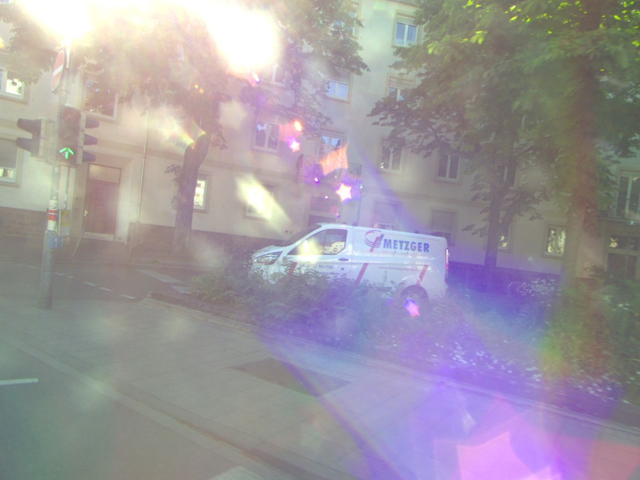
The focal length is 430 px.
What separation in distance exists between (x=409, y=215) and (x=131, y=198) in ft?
41.6

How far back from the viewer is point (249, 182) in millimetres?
20477

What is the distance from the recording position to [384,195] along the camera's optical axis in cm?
2160

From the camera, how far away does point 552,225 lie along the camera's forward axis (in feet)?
69.9

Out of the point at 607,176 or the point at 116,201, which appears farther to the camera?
the point at 116,201

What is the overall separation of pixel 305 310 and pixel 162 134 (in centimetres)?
1525

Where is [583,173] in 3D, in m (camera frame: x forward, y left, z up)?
(6.93, -4.42, 1.07)

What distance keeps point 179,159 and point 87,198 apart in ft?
13.0

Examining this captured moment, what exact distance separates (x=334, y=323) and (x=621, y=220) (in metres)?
19.5

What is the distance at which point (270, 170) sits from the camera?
67.9ft

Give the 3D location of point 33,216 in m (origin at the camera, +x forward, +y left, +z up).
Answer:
(17.59, 10.82, 0.84)

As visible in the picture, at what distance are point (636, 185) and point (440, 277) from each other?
17.2 m

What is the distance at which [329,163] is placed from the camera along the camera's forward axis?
21.5 metres

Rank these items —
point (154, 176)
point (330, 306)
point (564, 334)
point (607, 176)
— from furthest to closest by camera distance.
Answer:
1. point (154, 176)
2. point (607, 176)
3. point (330, 306)
4. point (564, 334)

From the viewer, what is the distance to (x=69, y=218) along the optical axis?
16122 mm

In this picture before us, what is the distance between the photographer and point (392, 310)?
656 centimetres

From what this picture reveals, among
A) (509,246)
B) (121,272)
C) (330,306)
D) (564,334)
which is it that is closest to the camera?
(564,334)

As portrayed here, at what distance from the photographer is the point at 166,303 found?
7.96 meters

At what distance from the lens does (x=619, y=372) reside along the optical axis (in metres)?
4.44

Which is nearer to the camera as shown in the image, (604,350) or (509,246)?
(604,350)

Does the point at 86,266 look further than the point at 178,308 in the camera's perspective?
Yes

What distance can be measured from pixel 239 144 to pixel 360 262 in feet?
40.1

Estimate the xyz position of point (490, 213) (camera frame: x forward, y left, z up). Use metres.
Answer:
(21.58, -8.74, 1.31)
